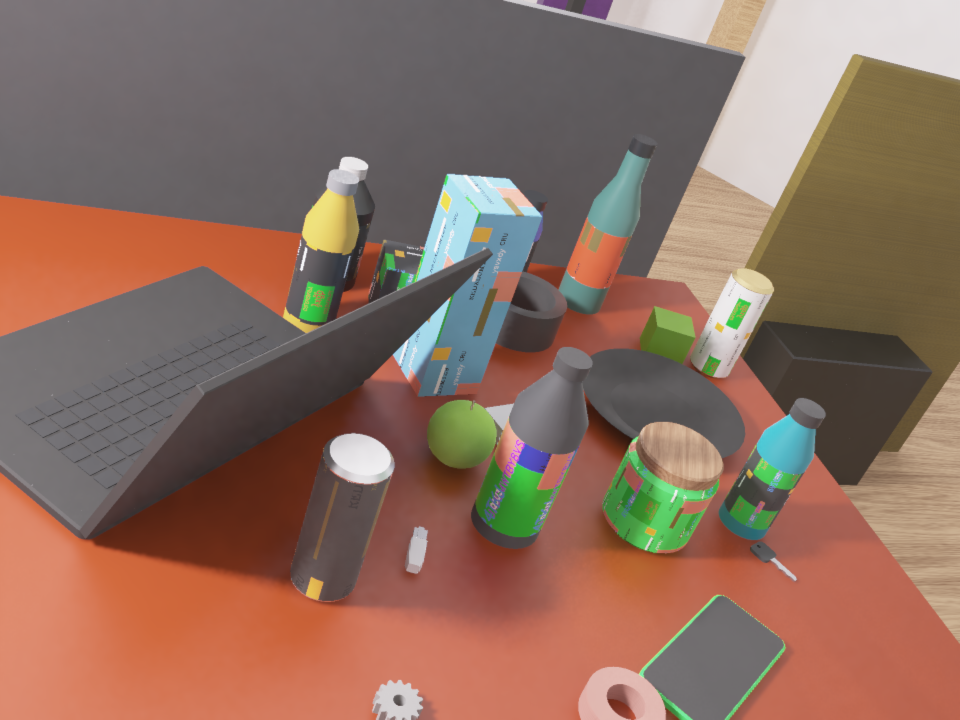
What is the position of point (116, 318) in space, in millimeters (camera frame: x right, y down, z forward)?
(-352, -40, 982)

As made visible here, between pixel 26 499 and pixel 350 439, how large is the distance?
263 millimetres

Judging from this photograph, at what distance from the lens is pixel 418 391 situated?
1.041m

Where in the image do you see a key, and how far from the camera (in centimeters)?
[769, 556], 99.6 centimeters

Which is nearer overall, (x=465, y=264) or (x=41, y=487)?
(x=41, y=487)

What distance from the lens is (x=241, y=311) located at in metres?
1.054

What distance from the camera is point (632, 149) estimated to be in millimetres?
1193

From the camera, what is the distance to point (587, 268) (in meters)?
1.261

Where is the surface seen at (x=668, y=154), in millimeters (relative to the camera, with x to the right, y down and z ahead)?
(270, -294, 1452)

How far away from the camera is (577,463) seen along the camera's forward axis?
1.033 m

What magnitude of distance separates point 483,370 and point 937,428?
100.63 inches

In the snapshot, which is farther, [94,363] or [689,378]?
[689,378]

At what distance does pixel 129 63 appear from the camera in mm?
1176

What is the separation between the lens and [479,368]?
105.6 cm

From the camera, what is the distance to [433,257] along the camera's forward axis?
100.6 centimetres

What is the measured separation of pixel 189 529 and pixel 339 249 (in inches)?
13.26

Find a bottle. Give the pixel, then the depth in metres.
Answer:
(324, 255), 1.020 metres

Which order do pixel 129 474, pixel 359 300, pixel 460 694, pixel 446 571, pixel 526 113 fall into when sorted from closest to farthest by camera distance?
pixel 129 474
pixel 460 694
pixel 446 571
pixel 359 300
pixel 526 113

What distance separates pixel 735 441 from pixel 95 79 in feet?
2.759
